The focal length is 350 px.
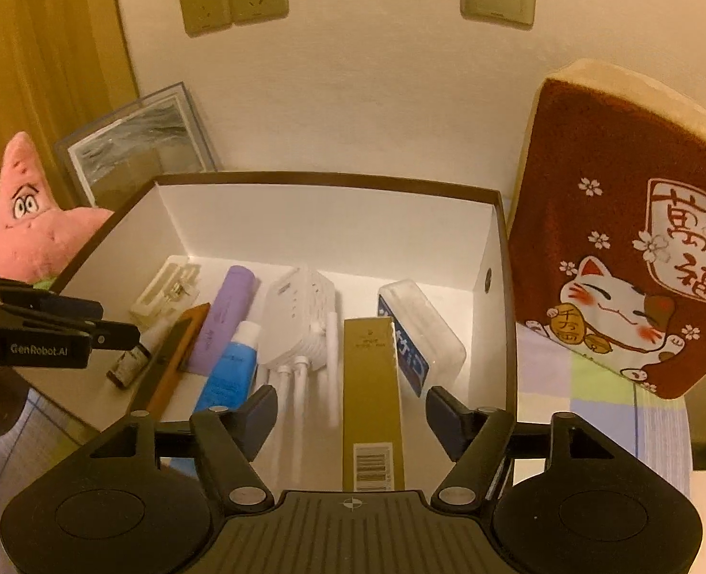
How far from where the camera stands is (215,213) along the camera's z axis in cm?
34.7

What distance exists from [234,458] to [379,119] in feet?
1.51

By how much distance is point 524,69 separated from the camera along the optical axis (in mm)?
331

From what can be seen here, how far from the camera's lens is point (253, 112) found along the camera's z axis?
1.562ft

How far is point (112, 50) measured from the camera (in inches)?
15.25

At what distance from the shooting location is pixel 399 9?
0.33 m

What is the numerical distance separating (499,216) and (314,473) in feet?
0.76

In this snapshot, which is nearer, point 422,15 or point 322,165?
point 422,15

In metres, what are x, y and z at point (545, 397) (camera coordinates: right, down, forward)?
(0.164, 0.092, 0.262)

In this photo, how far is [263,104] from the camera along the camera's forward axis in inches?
18.27

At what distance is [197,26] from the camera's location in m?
0.38

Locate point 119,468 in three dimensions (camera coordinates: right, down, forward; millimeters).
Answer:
(-48, 36, 54)

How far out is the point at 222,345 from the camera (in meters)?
0.30

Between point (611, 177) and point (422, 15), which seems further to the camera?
point (422, 15)

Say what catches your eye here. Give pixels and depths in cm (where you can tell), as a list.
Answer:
- red cat-print cushion [630,244]: 19.9 cm
- clear case [425,330]

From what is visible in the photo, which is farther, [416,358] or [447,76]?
[447,76]

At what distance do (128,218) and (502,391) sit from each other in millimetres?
356

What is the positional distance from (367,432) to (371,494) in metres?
0.15
